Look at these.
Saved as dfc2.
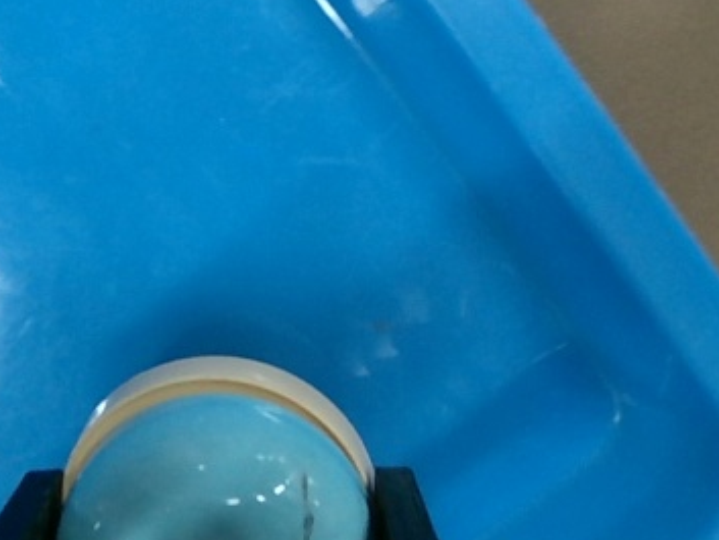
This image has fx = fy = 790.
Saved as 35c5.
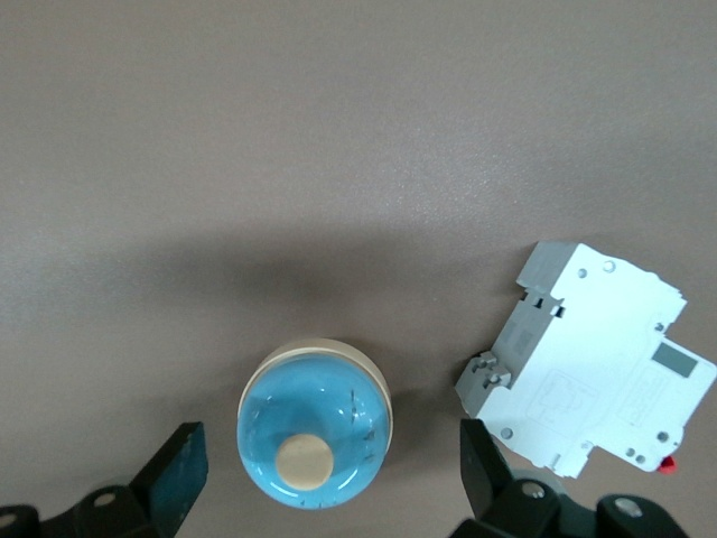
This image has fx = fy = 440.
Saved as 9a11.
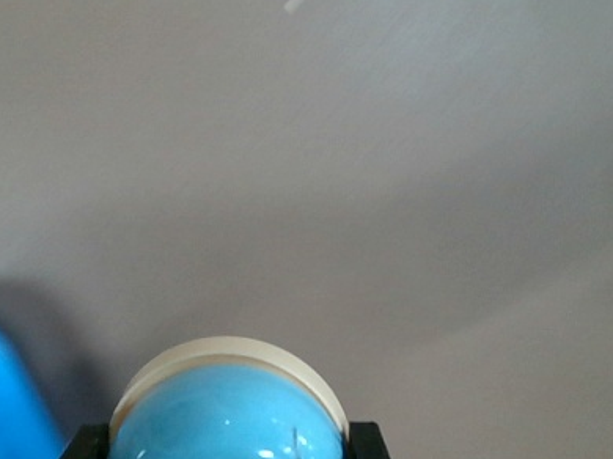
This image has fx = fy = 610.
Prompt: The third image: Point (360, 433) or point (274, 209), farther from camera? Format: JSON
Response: {"result": "point (274, 209)"}

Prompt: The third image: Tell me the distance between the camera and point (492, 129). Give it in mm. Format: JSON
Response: {"result_mm": 271}

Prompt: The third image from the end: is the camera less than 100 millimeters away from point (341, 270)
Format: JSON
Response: {"result": false}

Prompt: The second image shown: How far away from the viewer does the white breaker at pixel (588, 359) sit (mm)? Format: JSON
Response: {"result_mm": 148}

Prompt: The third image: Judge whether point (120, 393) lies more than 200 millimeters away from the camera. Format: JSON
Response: {"result": true}

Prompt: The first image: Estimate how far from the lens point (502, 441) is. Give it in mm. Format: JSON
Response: {"result_mm": 189}

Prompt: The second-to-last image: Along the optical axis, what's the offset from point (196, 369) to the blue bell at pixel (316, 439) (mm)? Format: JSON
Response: {"result_mm": -38}

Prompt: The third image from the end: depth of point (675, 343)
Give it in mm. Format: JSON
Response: {"result_mm": 158}

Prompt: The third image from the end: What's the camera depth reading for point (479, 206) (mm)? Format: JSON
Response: {"result_mm": 176}

